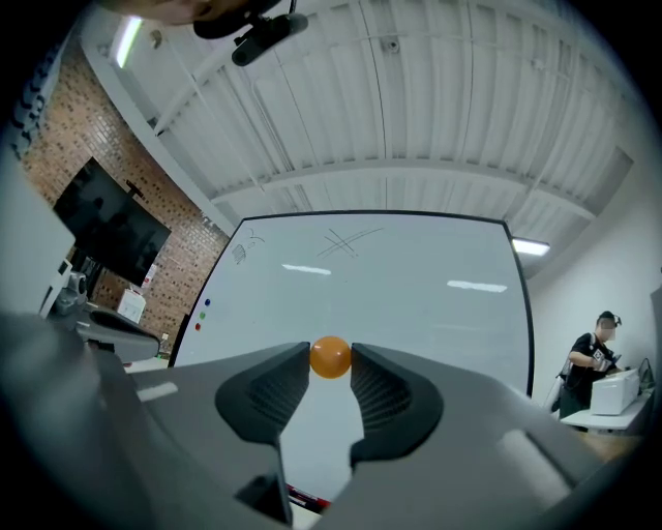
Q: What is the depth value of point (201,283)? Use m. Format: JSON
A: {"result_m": 2.100}
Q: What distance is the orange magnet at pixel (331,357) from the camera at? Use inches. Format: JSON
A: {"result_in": 3.8}
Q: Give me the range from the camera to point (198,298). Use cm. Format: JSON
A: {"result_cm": 57.6}
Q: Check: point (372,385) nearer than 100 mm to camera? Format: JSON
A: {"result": true}
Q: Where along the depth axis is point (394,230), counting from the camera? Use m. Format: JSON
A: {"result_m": 0.485}
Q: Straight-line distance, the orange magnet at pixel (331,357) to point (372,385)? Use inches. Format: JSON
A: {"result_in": 1.4}
